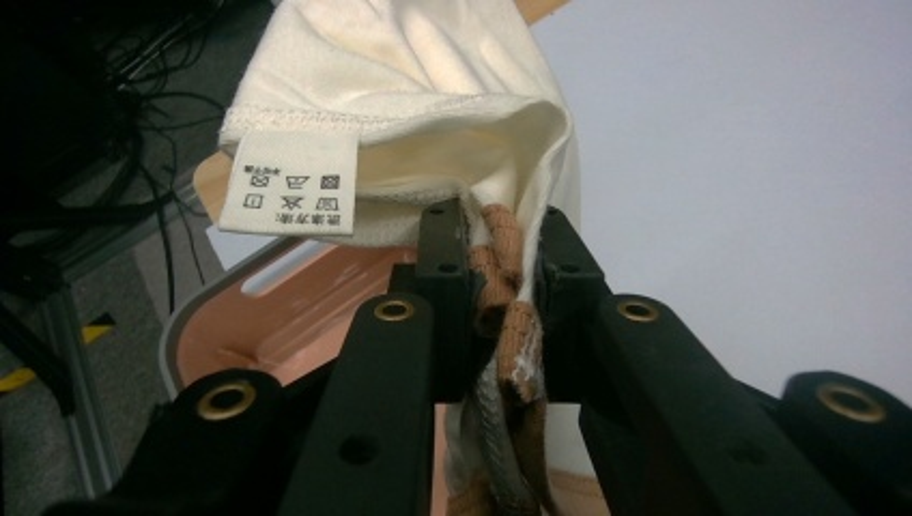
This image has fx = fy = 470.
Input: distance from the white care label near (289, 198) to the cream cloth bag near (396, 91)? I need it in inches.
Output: 1.4
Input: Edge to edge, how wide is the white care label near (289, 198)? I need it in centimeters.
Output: 2.4
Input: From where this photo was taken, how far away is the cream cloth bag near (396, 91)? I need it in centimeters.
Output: 10.6
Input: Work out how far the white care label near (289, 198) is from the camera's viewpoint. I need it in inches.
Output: 3.7
